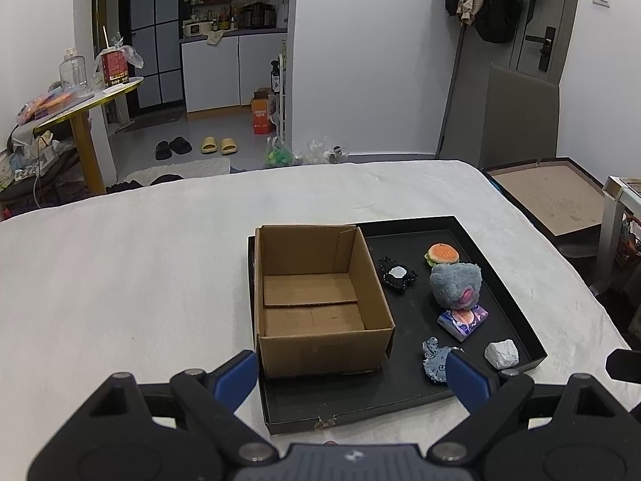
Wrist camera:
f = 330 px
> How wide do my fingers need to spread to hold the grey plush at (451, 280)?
about 74 millimetres
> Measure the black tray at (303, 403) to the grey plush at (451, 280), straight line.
about 255 millimetres
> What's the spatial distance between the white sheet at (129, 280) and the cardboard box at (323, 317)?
about 368 millimetres
